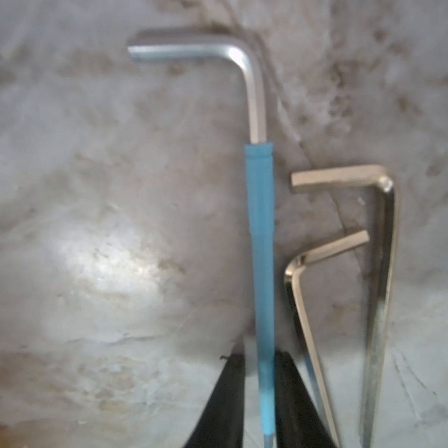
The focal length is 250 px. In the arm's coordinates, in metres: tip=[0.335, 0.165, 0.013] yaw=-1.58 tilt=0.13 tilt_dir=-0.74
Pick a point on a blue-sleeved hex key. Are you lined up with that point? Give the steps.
Blue-sleeved hex key: at (259, 232)
Going straight down, the gripper lands at: (262, 366)
Error right in the picture ≈ -0.001 m
Error up in the picture ≈ 0.053 m
Picture right, in the arm's axes = (cos(yaw), sin(yaw)) = (cos(-1.58), sin(-1.58)) = (-0.009, -1.000)
Picture up, in the arm's axes = (-sin(yaw), cos(yaw)) = (1.000, -0.009)
Move = error right × picture right + error up × picture up = -0.001 × (-0.009, -1.000) + 0.053 × (1.000, -0.009) = (0.053, 0.001) m
New position = tip + move = (0.335, 0.165) + (0.053, 0.001) = (0.388, 0.166) m
Distance to move = √(0.053² + 0.001²) = 0.053 m
Lined up (within 0.02 m)? 0.053 ≥ 0.02, so no
